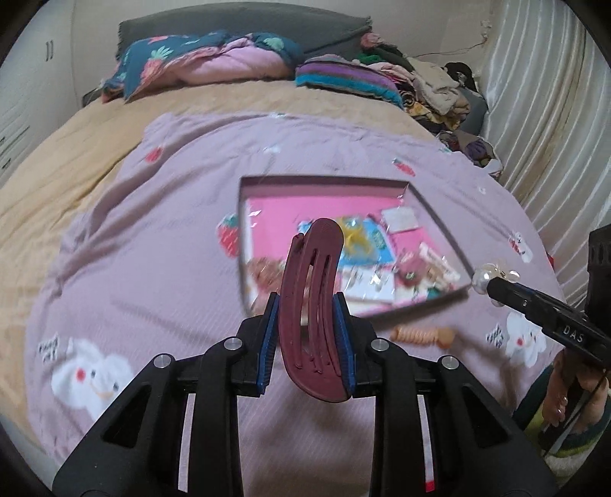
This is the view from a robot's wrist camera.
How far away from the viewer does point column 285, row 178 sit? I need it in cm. Approximately 34.8 cm.
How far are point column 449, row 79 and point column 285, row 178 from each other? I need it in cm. Approximately 203.6 cm.
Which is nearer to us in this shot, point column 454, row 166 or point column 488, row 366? Point column 488, row 366.
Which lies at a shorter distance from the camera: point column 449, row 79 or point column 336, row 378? Point column 336, row 378.
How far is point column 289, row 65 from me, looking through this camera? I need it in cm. Approximately 100.8 cm.
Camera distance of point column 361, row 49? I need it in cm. Approximately 147.5 cm.
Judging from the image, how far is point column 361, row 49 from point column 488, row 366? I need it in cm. Approximately 224.6 cm.
